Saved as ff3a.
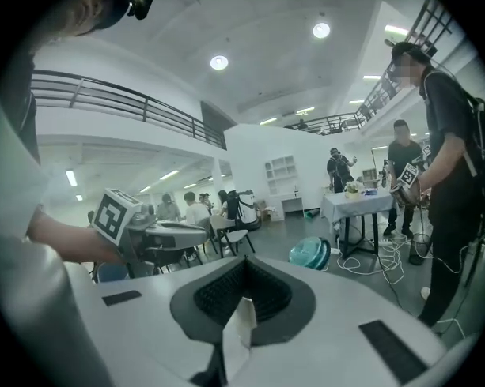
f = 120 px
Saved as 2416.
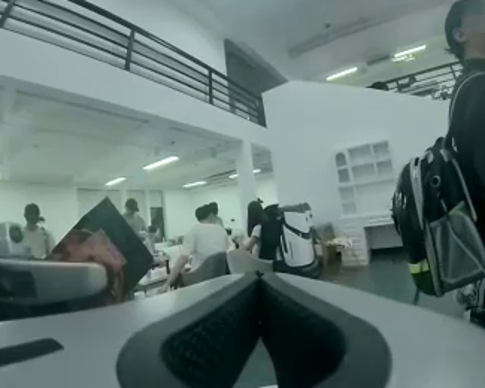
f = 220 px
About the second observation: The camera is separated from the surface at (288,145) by 14.7 ft.
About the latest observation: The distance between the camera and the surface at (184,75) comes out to 10.9 ft.
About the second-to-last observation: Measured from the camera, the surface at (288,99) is 19.5 ft away.
